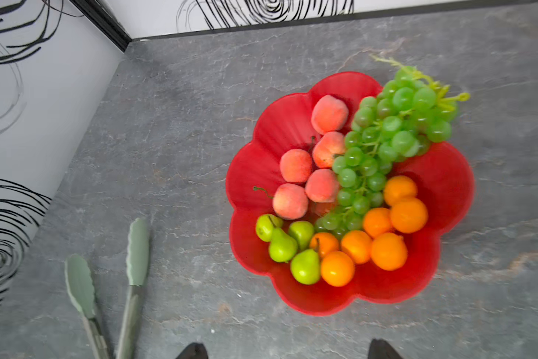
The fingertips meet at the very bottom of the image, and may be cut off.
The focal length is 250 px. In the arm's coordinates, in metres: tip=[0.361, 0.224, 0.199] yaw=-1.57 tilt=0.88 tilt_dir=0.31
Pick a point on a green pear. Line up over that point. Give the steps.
Green pear: at (283, 244)
Spot straight below the gripper: (351, 327)
Offset right in the picture ≈ -0.058 m
Offset up in the picture ≈ 0.076 m
Picture right, in the arm's axes = (cos(yaw), sin(yaw)) = (cos(-1.57), sin(-1.57)) = (0.001, -1.000)
Picture up, in the arm's axes = (-sin(yaw), cos(yaw)) = (1.000, 0.001)
Move = offset right × picture right + offset up × picture up = -0.058 × (0.001, -1.000) + 0.076 × (1.000, 0.001) = (0.076, 0.058) m
Target = tip + move = (0.361, 0.224) + (0.076, 0.058) = (0.437, 0.282) m
Length of the move = √(0.076² + 0.058²) = 0.096 m
Already lined up (within 0.02 m)? 0.096 ≥ 0.02, so no
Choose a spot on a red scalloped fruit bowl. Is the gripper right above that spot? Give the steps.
Red scalloped fruit bowl: at (440, 171)
Spot straight below the gripper: (351, 327)
Offset right in the picture ≈ 0.100 m
Offset up in the picture ≈ 0.135 m
Picture right, in the arm's axes = (cos(yaw), sin(yaw)) = (cos(-1.57), sin(-1.57)) = (0.001, -1.000)
Picture up, in the arm's axes = (-sin(yaw), cos(yaw)) = (1.000, 0.001)
Move = offset right × picture right + offset up × picture up = 0.100 × (0.001, -1.000) + 0.135 × (1.000, 0.001) = (0.135, -0.100) m
Target = tip + move = (0.361, 0.224) + (0.135, -0.100) = (0.496, 0.124) m
Length of the move = √(0.135² + (-0.100)²) = 0.168 m
Lined up (within 0.02 m)? 0.168 ≥ 0.02, so no
